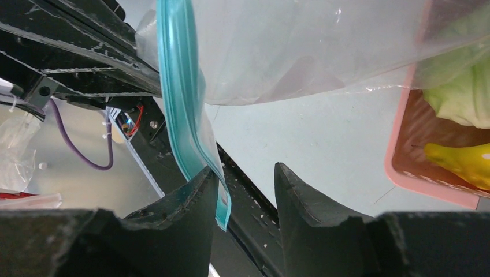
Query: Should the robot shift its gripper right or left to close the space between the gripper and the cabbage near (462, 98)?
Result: right
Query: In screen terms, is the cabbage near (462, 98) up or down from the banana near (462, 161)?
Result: up
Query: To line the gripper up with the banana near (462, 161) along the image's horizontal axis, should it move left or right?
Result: right
